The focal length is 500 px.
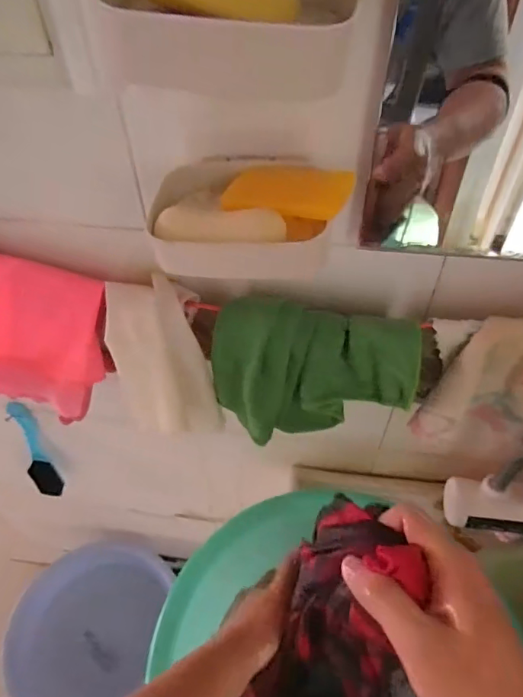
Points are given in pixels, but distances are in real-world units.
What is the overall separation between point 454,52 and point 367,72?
0.57 m

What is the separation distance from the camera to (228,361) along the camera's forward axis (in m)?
0.46

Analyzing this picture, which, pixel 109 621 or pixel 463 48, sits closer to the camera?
pixel 463 48

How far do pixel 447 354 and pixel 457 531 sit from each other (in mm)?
349

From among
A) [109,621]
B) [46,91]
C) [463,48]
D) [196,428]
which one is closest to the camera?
[196,428]

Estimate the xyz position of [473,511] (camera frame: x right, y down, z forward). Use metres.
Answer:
(0.251, 0.193, 0.587)

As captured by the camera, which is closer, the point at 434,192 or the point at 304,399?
the point at 304,399

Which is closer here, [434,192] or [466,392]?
[466,392]

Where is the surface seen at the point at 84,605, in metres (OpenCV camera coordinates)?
(-0.369, 0.534, 1.032)

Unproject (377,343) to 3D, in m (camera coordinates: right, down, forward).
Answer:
(0.100, -0.004, 0.425)

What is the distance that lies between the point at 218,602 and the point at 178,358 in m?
0.27

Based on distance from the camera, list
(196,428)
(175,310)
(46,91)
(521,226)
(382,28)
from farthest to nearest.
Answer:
1. (521,226)
2. (46,91)
3. (196,428)
4. (175,310)
5. (382,28)

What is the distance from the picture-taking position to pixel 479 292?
44.7 cm

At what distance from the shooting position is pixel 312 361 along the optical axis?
0.43m

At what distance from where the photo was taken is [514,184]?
5.586 ft

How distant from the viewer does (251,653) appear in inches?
16.64

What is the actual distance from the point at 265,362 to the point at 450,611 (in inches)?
9.11

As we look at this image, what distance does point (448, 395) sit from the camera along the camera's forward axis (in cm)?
44.0

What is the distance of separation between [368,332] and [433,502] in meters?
0.36

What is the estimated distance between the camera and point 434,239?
1884 mm

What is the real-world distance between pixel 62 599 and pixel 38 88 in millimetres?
922

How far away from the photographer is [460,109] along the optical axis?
2.076 feet

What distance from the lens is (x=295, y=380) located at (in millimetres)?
442
